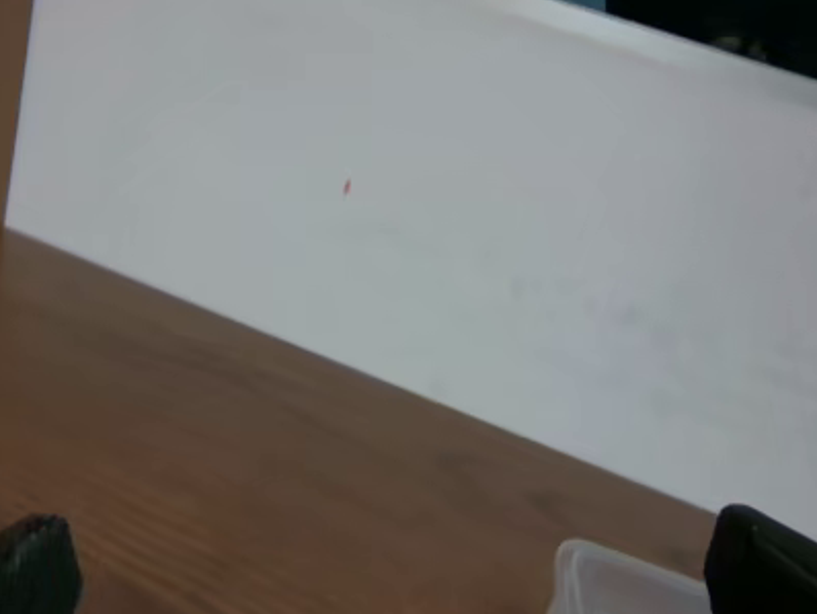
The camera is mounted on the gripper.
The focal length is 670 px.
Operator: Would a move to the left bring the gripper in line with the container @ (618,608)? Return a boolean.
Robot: False
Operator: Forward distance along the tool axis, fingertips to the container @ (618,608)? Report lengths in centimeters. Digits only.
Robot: 15.5
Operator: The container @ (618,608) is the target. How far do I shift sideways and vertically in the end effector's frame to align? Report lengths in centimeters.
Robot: 11.8 to the right, 20.1 down
